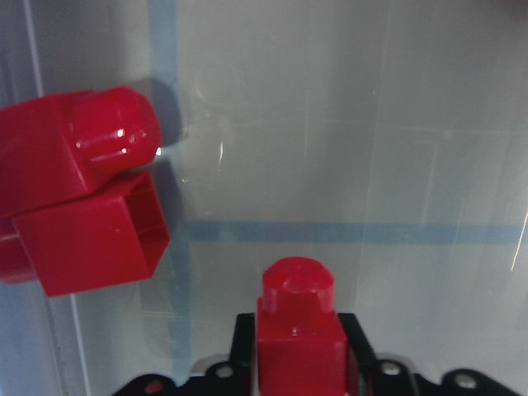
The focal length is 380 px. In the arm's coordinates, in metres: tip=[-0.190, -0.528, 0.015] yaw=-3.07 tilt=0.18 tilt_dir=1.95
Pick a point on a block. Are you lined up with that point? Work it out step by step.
Block: pixel (296, 331)
Spot straight below the gripper: (295, 336)
Error right in the image: about -0.003 m
Error up in the image: about 0.017 m
Image right, in the arm's axes = (cos(yaw), sin(yaw)) = (cos(-3.07), sin(-3.07)) = (-0.997, -0.072)
Image up, in the arm's axes = (-sin(yaw), cos(yaw)) = (0.072, -0.997)
Move = error right * image right + error up * image up = -0.003 * (-0.997, -0.072) + 0.017 * (0.072, -0.997) = (0.004, -0.017) m
New position = tip + move = (-0.190, -0.528) + (0.004, -0.017) = (-0.186, -0.545) m
Distance to move = sqrt(0.004^2 + (-0.017)^2) = 0.017 m
Lined up (within 0.02 m)? 0.017 < 0.02, so yes
